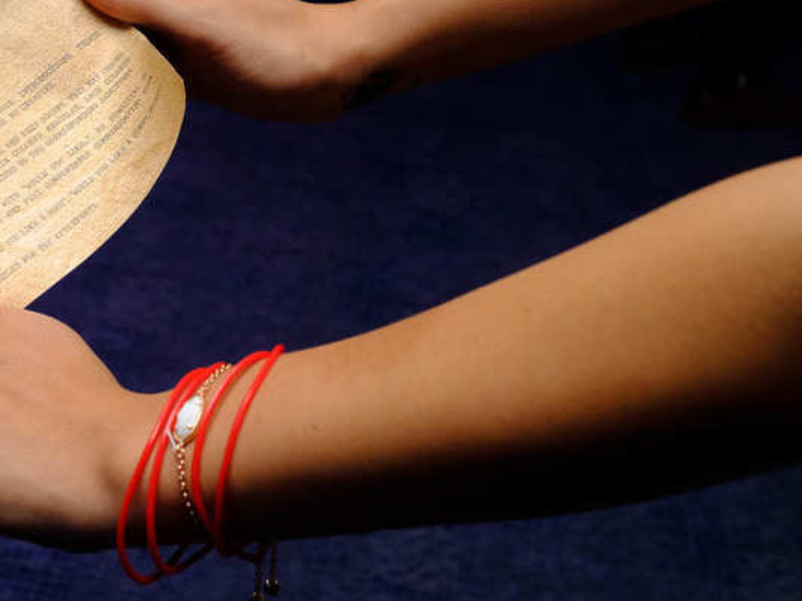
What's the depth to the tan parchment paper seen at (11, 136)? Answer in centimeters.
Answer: 54.1 centimeters or so.
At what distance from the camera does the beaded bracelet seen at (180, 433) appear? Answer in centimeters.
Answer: It's roughly 47.5 centimeters from the lens.
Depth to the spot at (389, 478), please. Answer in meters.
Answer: It's roughly 0.443 meters from the lens.
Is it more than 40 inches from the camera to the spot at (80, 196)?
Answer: No.
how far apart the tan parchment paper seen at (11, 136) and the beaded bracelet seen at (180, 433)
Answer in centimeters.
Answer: I get 14.7 centimeters.
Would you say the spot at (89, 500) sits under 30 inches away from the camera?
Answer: Yes.
